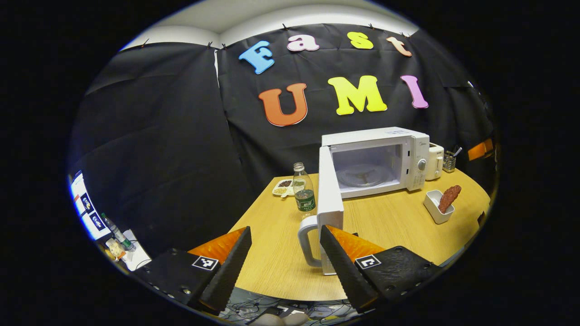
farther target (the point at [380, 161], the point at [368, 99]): The point at [368, 99].
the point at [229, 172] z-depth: 828 millimeters.
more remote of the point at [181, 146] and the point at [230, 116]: The point at [230, 116].
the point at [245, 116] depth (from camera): 841 millimeters.
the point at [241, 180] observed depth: 901 millimeters.
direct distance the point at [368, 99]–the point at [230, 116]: 880 millimeters.
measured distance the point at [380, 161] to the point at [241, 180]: 823 millimeters.
